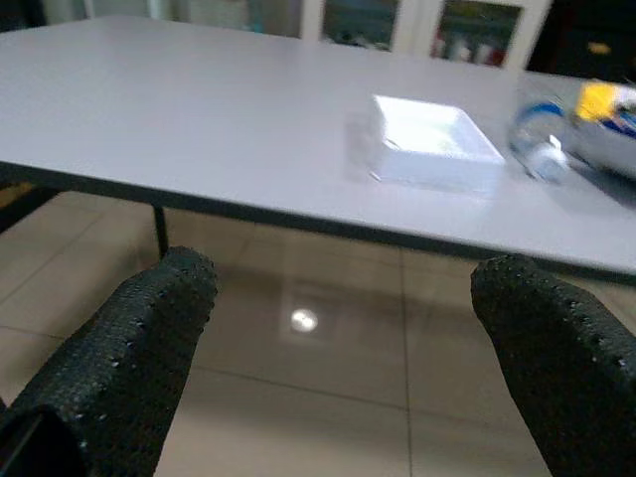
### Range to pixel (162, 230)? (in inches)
Maybe 45.1 in.

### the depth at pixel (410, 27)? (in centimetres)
It's roughly 127.3 cm from the lens.

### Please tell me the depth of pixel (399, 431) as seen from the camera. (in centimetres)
Approximately 90.4 cm.

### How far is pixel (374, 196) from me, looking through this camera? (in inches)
Maybe 13.1 in.

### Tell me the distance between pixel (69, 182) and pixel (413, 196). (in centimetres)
Close to 27.7 cm.

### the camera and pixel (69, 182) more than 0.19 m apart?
Yes.

